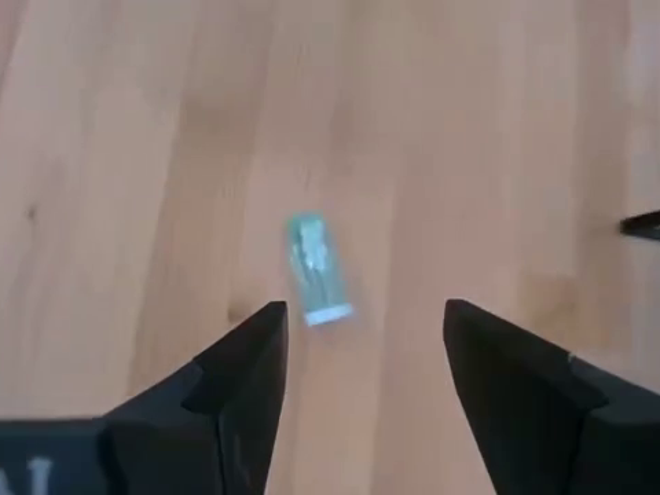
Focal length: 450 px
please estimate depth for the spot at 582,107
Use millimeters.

341

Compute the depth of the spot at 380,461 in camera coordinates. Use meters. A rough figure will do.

0.27

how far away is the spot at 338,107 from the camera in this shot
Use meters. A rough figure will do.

0.30

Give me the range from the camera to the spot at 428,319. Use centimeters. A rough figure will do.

29

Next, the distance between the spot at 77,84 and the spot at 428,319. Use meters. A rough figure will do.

0.26

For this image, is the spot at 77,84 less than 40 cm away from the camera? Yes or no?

Yes

